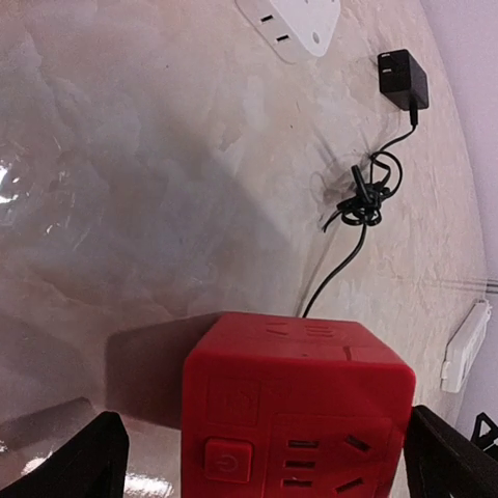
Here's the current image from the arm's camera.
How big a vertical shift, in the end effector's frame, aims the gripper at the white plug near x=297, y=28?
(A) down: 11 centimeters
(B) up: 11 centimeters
B

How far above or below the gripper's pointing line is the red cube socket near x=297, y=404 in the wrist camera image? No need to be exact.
Up: 2 centimeters.

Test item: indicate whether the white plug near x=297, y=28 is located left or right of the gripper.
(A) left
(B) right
B

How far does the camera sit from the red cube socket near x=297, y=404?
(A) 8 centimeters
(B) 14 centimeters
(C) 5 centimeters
A

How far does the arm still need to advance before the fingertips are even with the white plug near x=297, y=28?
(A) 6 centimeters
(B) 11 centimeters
B

